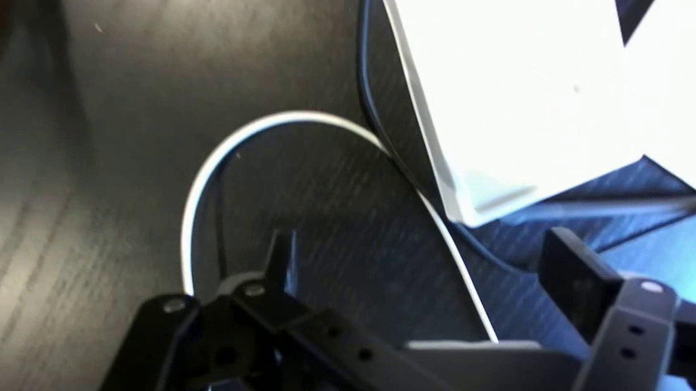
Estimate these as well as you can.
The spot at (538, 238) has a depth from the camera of 239 mm.
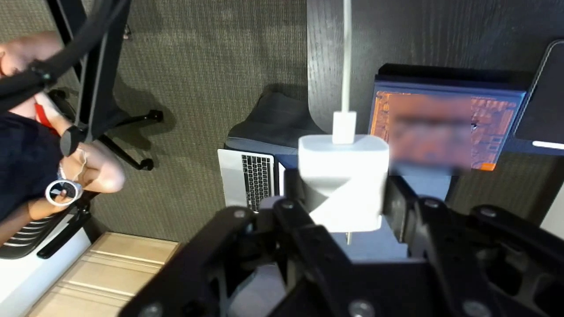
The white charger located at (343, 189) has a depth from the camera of 163 mm.
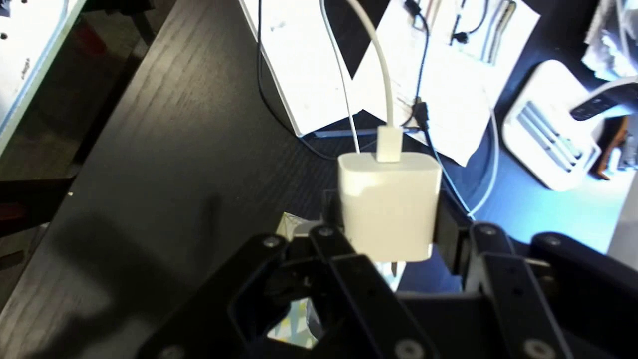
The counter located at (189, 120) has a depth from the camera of 437 mm.
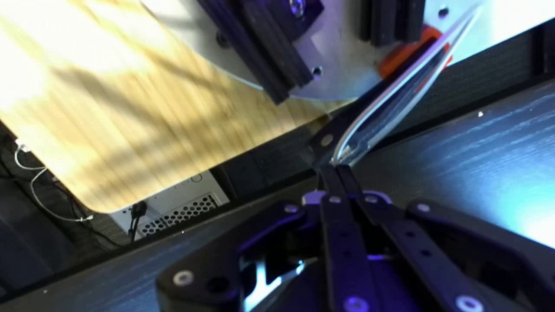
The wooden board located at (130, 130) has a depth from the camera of 204 mm.
